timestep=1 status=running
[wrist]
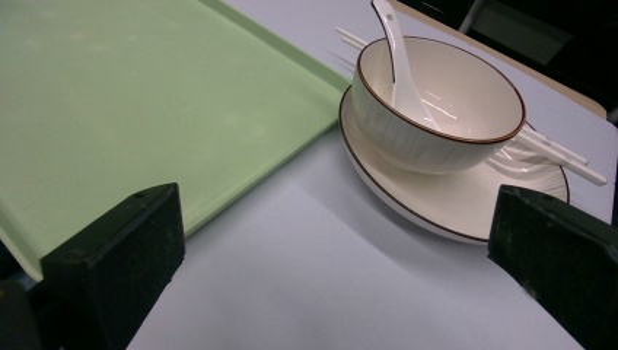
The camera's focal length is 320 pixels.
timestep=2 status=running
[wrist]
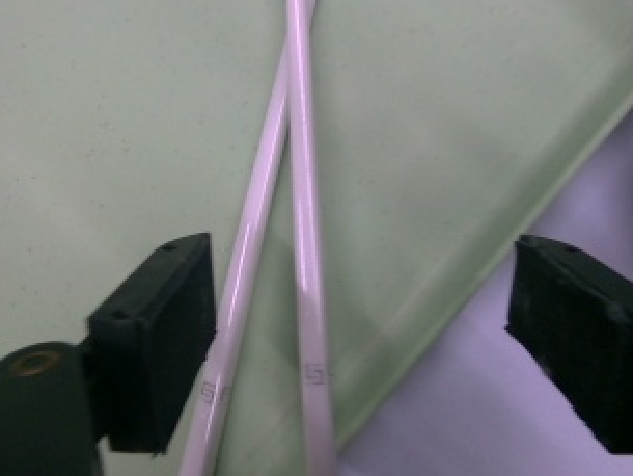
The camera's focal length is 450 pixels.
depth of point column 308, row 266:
123 mm
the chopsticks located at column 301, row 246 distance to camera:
124 mm
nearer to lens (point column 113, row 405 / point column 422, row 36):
Point column 113, row 405
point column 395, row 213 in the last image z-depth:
127 mm
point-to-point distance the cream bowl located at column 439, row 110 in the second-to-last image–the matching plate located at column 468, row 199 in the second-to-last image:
79 mm
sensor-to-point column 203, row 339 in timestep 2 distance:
88 mm
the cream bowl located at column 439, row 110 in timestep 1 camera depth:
267 mm
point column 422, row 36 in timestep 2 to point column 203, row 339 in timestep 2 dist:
104 mm
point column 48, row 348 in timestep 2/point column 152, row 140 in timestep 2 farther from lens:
Point column 152, row 140 in timestep 2
